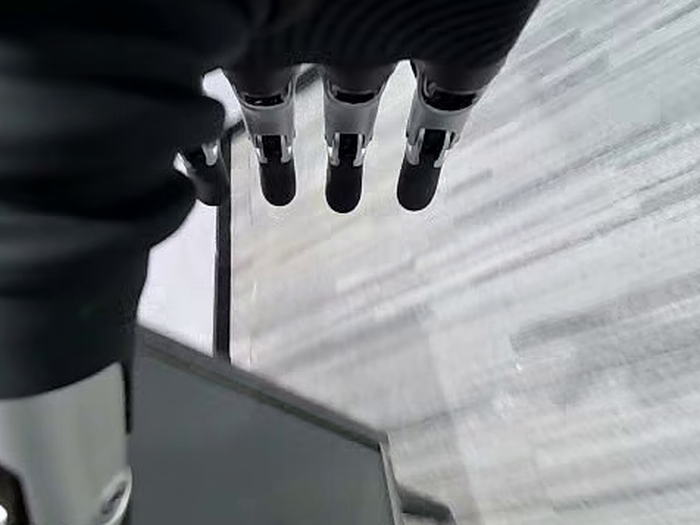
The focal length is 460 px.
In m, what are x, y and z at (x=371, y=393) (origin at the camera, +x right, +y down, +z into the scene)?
(0.036, 0.217, 0.755)

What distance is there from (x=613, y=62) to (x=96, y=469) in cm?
96.2

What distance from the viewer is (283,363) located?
0.893m

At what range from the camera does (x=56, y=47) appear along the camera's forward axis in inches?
1.87

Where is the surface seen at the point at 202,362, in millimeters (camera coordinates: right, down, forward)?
(-93, 63, 282)

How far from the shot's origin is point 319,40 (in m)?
0.083

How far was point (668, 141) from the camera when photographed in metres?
0.715

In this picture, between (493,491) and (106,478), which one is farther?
(493,491)

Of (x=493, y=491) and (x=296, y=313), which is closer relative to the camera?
(x=493, y=491)

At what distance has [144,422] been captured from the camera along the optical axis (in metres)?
0.227

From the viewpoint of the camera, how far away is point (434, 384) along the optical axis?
0.706 metres

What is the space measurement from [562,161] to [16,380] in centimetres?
84.2

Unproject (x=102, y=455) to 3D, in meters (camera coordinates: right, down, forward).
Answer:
(-0.041, 0.032, 0.071)

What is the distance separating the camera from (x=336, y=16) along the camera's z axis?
78 millimetres

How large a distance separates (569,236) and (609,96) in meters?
0.253

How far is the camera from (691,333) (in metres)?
0.576

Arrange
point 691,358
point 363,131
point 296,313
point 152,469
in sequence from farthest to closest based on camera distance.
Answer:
point 296,313, point 691,358, point 152,469, point 363,131

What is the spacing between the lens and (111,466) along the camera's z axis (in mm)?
74

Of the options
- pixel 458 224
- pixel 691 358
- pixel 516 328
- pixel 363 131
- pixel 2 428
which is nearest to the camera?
pixel 2 428

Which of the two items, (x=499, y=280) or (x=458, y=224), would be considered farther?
(x=458, y=224)

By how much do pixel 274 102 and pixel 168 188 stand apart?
0.087m

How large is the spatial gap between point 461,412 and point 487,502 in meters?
0.121

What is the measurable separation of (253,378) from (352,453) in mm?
130
